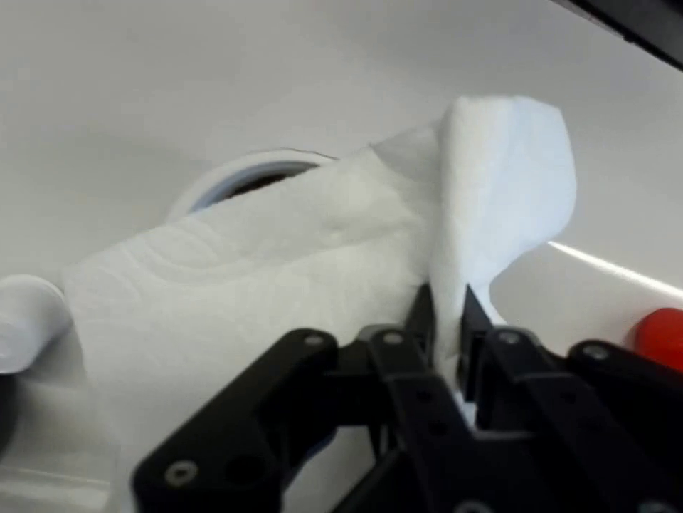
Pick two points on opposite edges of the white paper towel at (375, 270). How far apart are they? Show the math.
Real span ~ 17.0 cm
Edge pixels: (96, 389), (575, 186)
Apparent span = sqrt((575 - 96)**2 + (389 - 186)**2) = 520 px
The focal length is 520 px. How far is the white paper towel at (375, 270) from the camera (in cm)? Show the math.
Distance = focal length * real span / apparent span = 520 * 17.0 / 520 = 17.0 cm
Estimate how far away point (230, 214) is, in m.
0.171
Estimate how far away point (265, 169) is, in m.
0.296
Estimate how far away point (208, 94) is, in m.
0.321
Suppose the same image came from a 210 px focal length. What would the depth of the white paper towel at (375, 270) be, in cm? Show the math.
Distance = focal length * real span / apparent span = 210 * 17.0 / 520 = 6.9 cm
